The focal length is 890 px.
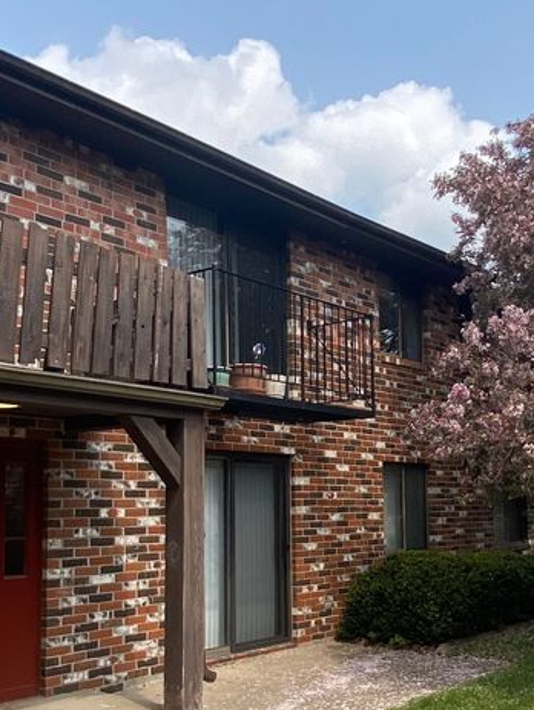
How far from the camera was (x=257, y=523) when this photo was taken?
1022 centimetres

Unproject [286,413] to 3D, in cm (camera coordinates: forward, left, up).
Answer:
(980, -22, -66)

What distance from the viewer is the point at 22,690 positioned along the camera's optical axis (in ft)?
24.9

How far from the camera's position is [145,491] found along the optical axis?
8.71 metres

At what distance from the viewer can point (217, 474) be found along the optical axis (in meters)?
9.86

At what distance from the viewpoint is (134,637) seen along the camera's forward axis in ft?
27.7

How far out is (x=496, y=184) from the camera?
34.5ft

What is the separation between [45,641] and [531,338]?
5.27m

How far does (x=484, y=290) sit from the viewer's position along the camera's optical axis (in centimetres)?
1094

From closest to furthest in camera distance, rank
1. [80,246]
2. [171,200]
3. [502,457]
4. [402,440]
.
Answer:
[80,246], [502,457], [171,200], [402,440]

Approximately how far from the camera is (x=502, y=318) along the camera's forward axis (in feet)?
30.0

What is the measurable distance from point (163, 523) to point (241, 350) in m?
2.23

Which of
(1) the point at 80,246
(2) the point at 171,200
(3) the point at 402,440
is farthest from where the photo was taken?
(3) the point at 402,440

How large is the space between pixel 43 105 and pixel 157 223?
69.6 inches

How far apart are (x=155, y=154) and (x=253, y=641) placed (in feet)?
17.5

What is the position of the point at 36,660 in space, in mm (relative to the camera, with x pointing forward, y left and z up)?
(7722, 1988, -2657)

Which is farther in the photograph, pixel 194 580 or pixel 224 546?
pixel 224 546

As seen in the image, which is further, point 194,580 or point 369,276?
point 369,276

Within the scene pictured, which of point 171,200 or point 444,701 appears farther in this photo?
point 171,200

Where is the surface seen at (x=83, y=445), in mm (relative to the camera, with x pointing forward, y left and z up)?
(8224, 1636, -842)

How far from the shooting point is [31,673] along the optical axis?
25.2ft

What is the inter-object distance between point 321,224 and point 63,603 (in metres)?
5.51

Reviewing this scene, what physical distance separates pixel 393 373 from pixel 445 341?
4.96ft
